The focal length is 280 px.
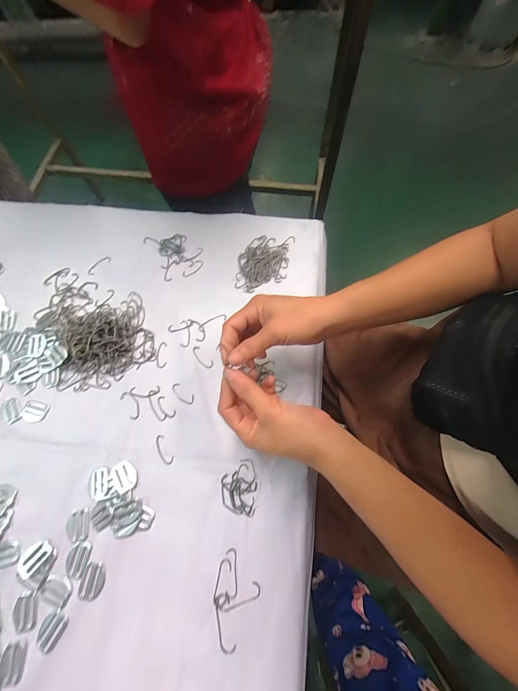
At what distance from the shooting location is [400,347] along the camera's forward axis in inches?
16.14

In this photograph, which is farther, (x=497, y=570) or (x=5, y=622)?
(x=5, y=622)

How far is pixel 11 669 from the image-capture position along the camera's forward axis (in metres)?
0.277

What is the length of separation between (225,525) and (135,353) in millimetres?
245

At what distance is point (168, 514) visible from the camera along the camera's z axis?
0.318 m

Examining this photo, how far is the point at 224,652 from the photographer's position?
0.899 feet

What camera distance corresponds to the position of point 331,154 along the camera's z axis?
2.738 feet

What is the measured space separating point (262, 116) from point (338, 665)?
1.019 meters

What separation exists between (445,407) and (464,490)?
0.092 metres

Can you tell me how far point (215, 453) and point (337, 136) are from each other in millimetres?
888

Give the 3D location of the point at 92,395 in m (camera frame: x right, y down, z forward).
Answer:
(-0.221, 0.066, 0.370)

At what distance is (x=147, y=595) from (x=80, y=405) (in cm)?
23.1

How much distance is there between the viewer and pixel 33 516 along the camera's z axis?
0.324m

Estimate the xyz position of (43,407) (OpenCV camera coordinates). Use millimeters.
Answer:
(-285, 82, 367)

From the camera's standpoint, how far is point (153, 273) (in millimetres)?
427

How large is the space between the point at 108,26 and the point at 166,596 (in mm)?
590

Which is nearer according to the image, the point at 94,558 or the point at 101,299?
the point at 94,558

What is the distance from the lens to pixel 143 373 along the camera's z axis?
376mm

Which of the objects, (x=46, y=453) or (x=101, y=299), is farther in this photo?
(x=101, y=299)

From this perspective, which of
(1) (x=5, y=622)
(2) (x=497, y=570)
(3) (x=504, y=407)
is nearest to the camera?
(2) (x=497, y=570)

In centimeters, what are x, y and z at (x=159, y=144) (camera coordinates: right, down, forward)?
(-15.5, -31.4, 43.3)

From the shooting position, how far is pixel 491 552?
226 millimetres

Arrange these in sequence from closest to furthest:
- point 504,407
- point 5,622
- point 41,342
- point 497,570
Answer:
point 497,570 → point 504,407 → point 5,622 → point 41,342
